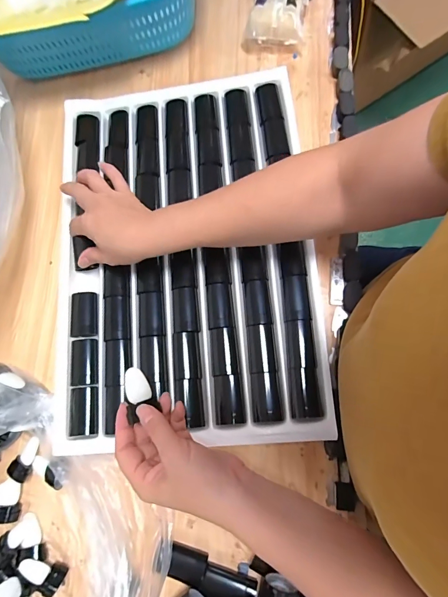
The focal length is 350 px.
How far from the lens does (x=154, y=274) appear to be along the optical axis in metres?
0.466

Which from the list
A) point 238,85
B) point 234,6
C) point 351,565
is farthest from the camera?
point 234,6

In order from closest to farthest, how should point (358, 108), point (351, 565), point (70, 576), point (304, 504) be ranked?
point (351, 565), point (304, 504), point (70, 576), point (358, 108)

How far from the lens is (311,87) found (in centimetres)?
52.8

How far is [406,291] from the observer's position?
0.726ft

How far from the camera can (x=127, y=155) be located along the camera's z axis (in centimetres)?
52.7

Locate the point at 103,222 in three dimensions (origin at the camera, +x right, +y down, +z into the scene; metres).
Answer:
(-0.135, -0.085, 0.401)

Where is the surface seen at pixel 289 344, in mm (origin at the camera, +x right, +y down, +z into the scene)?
(79, 57, 420)

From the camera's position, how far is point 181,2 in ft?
1.657

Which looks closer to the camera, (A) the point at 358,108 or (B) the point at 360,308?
(B) the point at 360,308

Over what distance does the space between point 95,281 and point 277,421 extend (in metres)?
0.299

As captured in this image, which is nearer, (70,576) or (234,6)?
(70,576)

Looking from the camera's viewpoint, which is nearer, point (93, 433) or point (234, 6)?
point (93, 433)

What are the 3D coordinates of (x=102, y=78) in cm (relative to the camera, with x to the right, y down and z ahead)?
(-19.6, -35.5, 58.9)

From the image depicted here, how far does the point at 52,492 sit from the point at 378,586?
0.367m

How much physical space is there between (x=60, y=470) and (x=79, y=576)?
0.418ft

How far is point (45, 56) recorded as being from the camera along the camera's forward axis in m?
0.546

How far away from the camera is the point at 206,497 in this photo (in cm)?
27.1

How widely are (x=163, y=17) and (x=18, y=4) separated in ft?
0.710

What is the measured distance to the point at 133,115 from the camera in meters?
0.539

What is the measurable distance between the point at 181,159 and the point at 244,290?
0.209 meters

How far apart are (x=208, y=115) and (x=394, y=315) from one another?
42.9 cm

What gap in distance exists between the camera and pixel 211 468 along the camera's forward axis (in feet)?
0.928
